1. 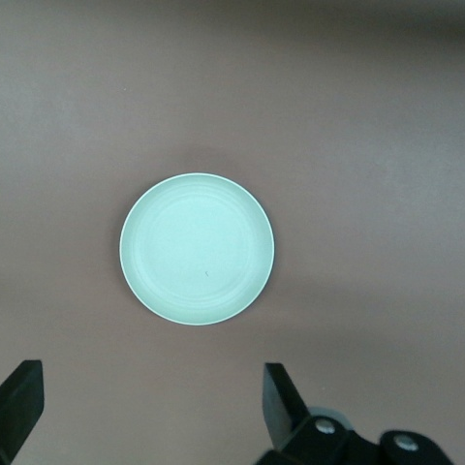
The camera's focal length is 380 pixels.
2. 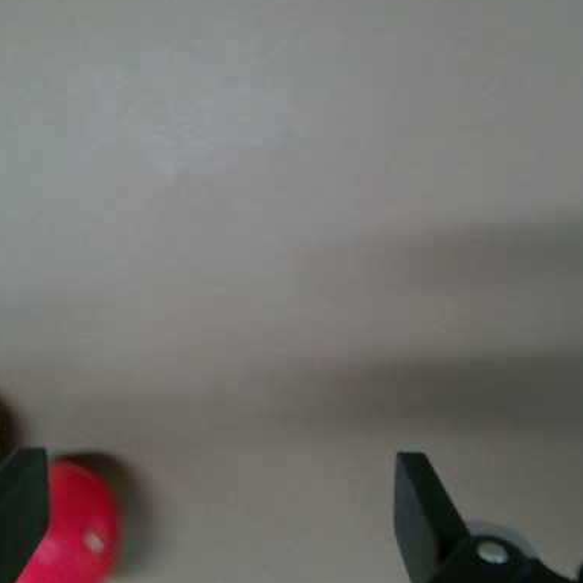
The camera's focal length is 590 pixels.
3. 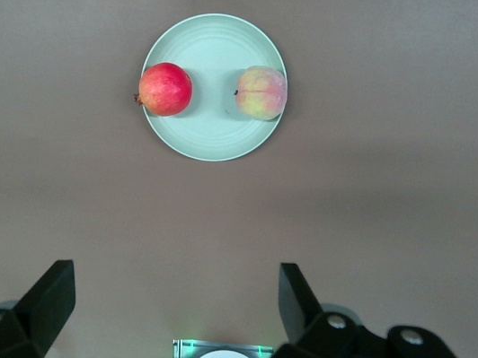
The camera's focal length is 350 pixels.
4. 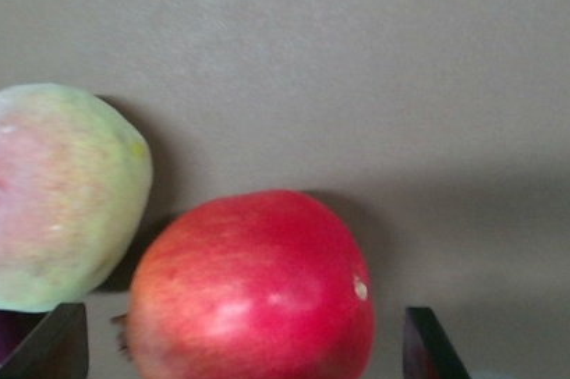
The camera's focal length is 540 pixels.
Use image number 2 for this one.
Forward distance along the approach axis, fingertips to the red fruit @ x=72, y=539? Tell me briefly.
10.9 cm ahead.

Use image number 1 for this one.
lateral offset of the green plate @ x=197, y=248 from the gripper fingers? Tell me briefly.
Estimate: 3.8 cm to the right.

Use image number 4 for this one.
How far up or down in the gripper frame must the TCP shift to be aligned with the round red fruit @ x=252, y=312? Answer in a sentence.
That's 1.1 cm up, gripper frame.

